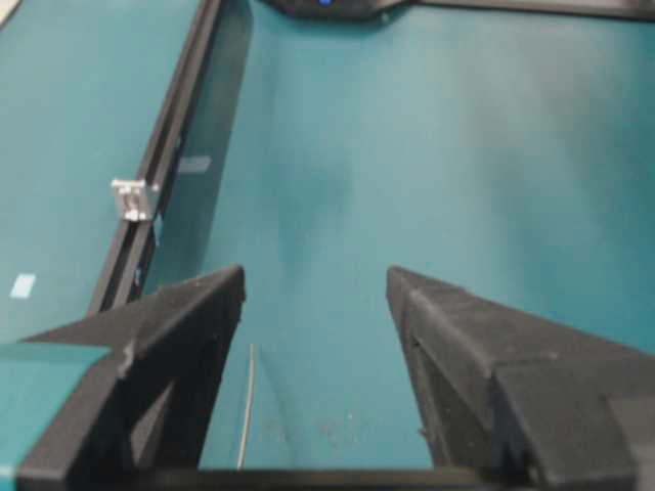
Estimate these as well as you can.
distant one of the surface at (442, 147), the surface at (625, 386)	the surface at (442, 147)
depth of the surface at (552, 39)	66.4 cm
closest between the surface at (203, 57) and the surface at (474, 248)	the surface at (474, 248)
the surface at (276, 121) distance from lens	54.0 cm
depth at the surface at (119, 192)	38.3 cm
distance from the surface at (442, 147) to the surface at (552, 39)	23.1 cm
point-to-point distance the surface at (203, 57)–the surface at (119, 192)	20.4 cm
